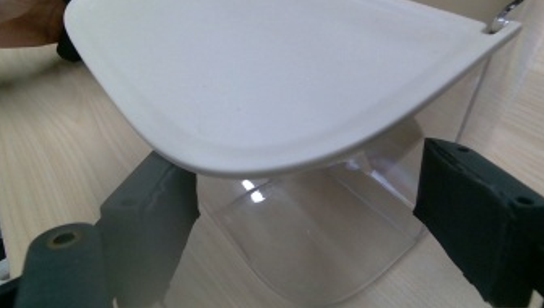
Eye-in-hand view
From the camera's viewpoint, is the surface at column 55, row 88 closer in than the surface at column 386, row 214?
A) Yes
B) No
B) No
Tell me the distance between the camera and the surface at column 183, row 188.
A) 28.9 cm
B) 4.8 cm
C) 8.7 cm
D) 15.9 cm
C) 8.7 cm
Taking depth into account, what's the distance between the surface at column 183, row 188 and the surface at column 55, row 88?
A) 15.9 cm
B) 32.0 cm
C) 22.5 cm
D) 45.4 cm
B) 32.0 cm
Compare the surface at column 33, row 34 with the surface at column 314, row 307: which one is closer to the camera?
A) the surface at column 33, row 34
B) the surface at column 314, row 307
B) the surface at column 314, row 307
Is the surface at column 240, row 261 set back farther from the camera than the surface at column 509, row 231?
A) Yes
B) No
A) Yes
